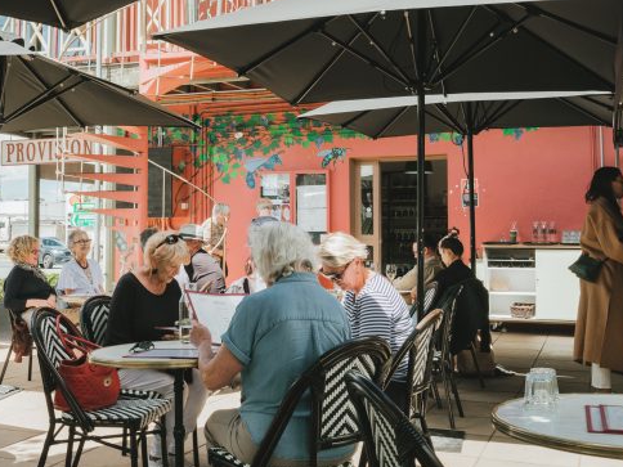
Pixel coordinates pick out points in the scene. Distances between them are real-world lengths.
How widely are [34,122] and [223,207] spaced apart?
2.04 meters

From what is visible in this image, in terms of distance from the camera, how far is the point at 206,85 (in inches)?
407

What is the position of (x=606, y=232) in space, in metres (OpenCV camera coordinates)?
(2.29, -0.01, 5.79)

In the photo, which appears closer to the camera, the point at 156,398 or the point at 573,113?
the point at 156,398

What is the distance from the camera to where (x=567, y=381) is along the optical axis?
21.7ft

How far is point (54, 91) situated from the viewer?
6.01 m

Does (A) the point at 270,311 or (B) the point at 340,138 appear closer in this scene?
(A) the point at 270,311

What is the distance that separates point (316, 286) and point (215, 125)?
30.0ft

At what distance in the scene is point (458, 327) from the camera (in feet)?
19.9

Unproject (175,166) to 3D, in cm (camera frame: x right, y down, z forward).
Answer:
(-220, -108, 1170)

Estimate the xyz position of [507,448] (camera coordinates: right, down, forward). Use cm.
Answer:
(121, 133, 460)

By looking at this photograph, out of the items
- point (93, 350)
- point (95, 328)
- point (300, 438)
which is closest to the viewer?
point (300, 438)

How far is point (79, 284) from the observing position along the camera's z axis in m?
7.11

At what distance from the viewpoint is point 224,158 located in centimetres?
1164

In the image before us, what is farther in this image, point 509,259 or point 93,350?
point 509,259

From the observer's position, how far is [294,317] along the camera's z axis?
2.74 metres

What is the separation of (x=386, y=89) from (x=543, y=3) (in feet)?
6.87

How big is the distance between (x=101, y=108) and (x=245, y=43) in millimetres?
2692

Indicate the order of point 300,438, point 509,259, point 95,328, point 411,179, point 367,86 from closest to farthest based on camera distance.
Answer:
1. point 300,438
2. point 95,328
3. point 367,86
4. point 509,259
5. point 411,179

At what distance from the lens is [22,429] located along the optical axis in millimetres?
5073

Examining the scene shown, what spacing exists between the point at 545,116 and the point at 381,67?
328cm

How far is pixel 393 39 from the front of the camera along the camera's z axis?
4888 mm

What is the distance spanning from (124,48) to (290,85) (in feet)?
21.3
